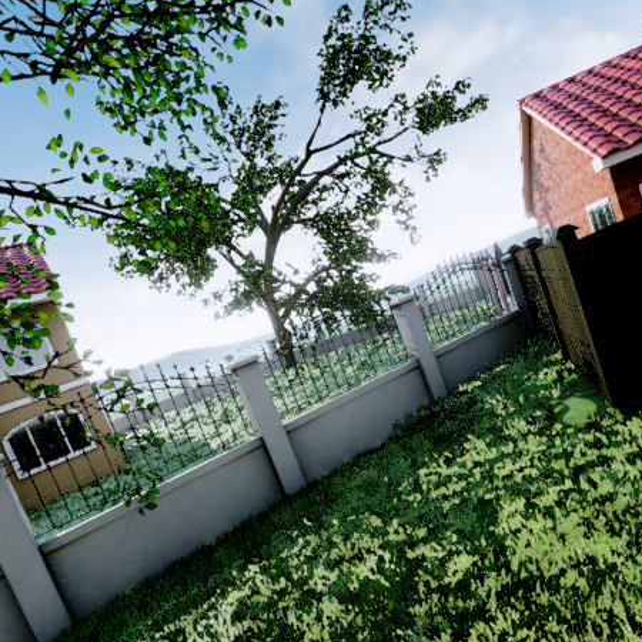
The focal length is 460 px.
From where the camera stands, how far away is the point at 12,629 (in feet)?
19.7

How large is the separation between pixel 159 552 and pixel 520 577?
530cm

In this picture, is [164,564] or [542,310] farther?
[542,310]

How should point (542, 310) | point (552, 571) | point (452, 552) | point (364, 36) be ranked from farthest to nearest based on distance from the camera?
point (364, 36), point (542, 310), point (452, 552), point (552, 571)

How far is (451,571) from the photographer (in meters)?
4.10

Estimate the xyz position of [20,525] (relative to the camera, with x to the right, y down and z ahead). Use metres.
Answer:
(-3.84, 2.68, 6.15)

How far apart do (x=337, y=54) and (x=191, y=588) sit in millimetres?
23839

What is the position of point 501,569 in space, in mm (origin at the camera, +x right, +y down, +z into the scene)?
(1611, 2223, 3773)

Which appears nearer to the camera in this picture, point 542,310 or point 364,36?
point 542,310

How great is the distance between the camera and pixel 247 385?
773 cm

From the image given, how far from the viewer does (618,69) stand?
1305 centimetres

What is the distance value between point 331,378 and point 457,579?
586 inches

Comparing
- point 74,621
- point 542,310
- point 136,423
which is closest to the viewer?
point 74,621

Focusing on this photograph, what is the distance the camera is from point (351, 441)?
8528 millimetres

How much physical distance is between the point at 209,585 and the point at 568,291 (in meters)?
6.48

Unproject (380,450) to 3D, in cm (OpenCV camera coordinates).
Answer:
(116, 250, 849)

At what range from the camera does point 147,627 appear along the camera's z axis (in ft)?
16.8

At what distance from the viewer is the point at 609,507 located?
399cm

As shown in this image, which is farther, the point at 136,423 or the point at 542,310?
the point at 136,423

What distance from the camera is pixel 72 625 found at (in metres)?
6.17

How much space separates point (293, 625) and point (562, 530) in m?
2.76

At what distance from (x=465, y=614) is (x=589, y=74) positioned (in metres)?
16.1

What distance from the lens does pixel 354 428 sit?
339 inches
